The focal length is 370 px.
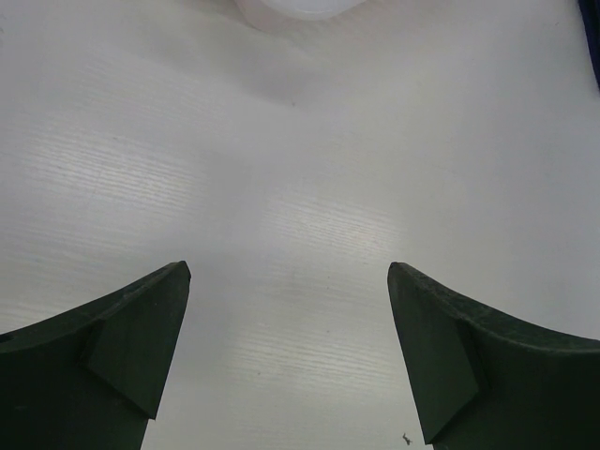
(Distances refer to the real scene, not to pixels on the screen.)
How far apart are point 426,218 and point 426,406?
234 millimetres

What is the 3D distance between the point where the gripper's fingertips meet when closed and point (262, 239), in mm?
128

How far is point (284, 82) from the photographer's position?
27.9 centimetres

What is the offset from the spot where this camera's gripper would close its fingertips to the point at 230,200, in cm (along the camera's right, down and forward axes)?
(-4.7, -3.8, 11.7)

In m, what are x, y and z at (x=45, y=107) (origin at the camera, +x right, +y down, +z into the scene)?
(-0.162, -0.077, 0.228)

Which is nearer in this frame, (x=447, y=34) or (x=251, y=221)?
(x=251, y=221)

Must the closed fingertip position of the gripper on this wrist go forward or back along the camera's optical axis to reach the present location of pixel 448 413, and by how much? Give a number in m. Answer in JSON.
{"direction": "back", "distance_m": 0.057}

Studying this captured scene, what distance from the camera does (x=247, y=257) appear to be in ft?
0.889

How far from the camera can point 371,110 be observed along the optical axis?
0.998ft

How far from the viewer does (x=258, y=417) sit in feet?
0.903

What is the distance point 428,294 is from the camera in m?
0.105

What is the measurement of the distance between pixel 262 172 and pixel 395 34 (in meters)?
0.170

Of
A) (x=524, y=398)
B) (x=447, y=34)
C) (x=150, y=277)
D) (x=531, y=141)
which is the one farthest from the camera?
(x=531, y=141)

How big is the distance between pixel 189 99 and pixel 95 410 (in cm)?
22.1

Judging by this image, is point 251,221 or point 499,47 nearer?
point 251,221

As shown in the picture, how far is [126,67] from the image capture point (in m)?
0.243

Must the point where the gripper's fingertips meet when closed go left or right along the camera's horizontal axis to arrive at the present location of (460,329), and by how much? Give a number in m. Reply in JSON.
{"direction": "right", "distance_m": 0.042}

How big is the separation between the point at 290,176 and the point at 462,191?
16.6cm

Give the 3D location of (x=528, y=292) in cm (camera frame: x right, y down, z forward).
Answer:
(22.6, 6.3, 36.4)

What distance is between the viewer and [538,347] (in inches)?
2.49

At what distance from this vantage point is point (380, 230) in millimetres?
307

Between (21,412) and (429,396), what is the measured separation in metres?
0.097

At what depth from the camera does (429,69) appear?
32.3 centimetres

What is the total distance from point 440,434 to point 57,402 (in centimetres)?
9.2

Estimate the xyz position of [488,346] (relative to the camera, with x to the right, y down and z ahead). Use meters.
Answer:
(0.037, 0.023, 0.072)

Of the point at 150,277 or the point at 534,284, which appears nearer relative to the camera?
the point at 150,277

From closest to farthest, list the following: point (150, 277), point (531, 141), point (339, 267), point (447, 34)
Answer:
point (150, 277) < point (339, 267) < point (447, 34) < point (531, 141)
